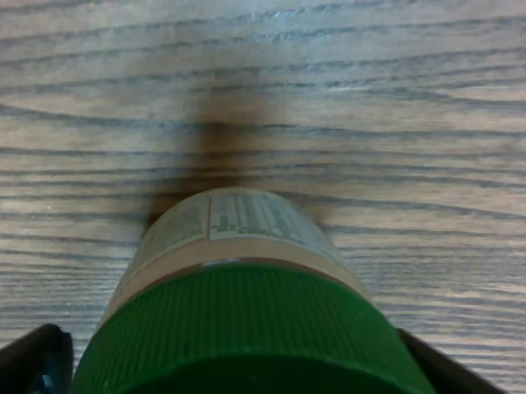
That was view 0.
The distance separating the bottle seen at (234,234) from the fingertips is 3.0 cm.
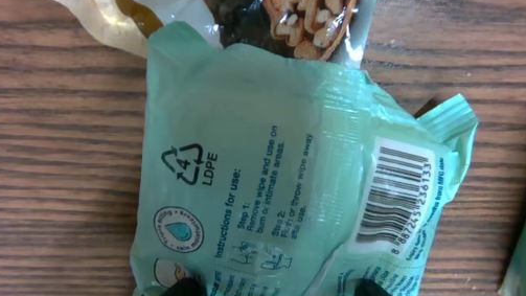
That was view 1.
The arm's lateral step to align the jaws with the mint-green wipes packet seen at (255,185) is 0.4 cm left.
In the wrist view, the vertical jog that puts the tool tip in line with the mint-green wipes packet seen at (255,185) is 3.7 cm up.
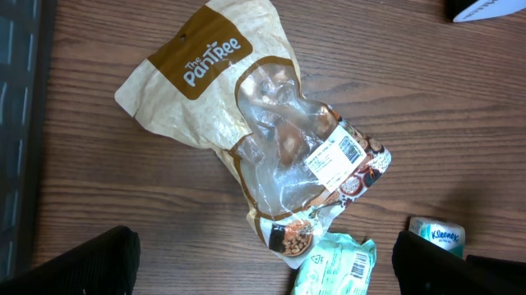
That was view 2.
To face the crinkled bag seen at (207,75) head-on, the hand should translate 4.2 cm left and 3.4 cm up.
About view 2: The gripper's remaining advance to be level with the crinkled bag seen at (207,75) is 13.2 cm.
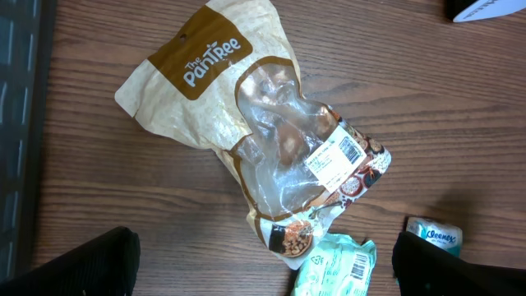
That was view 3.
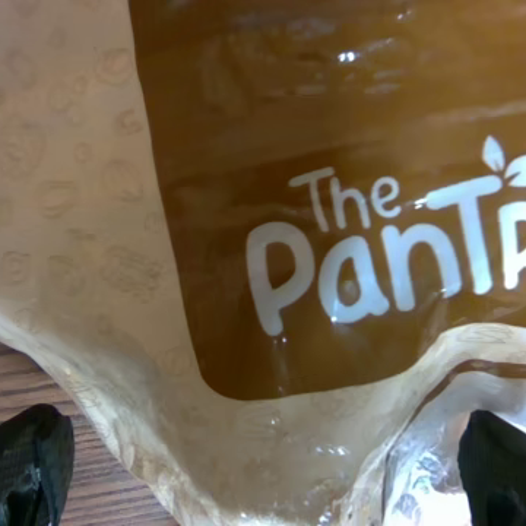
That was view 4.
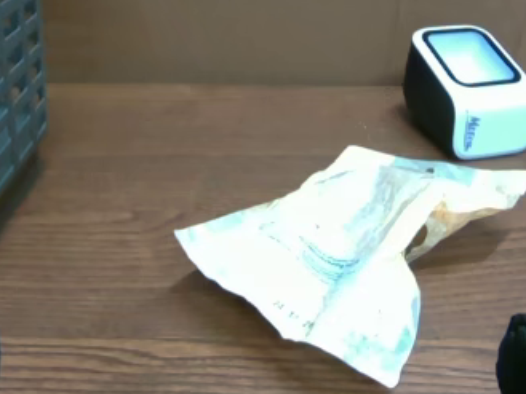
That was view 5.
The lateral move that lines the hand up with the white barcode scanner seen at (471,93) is 19.9 cm right.
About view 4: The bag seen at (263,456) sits 0.8 cm from the gripper's fingertips.
